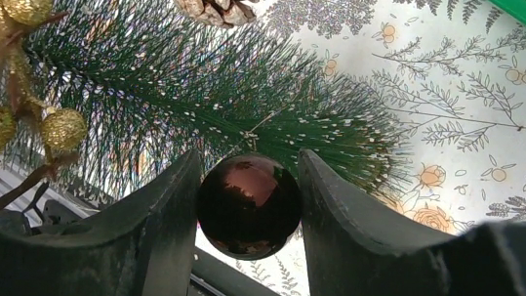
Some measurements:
Which half of the picture would contain the gold glitter bauble near [27, 0], right or left, after a flip that keeps the top and bottom edges where they are?
Right

Which of the dark red bauble near [249, 205] or the gold glitter bauble near [27, 0] would throw a shadow covering more area if both stood equally far from a single light?
The dark red bauble

Would denying that the gold glitter bauble near [27, 0] is to the right of the dark red bauble near [249, 205] be a mistake?
No

